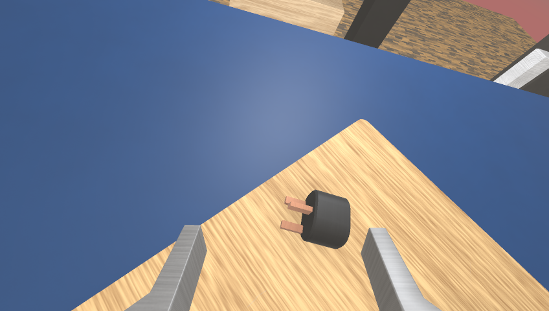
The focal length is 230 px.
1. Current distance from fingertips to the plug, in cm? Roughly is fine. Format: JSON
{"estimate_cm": 7}
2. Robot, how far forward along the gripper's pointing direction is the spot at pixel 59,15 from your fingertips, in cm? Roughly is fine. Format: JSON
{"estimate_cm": 23}
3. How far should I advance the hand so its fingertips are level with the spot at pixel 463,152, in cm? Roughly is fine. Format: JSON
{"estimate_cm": 20}
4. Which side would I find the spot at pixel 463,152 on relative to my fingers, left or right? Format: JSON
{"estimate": "right"}
